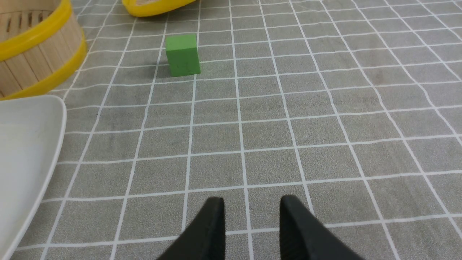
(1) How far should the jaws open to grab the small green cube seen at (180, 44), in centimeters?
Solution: 3.3 centimeters.
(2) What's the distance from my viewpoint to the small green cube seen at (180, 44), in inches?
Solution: 13.9 inches.
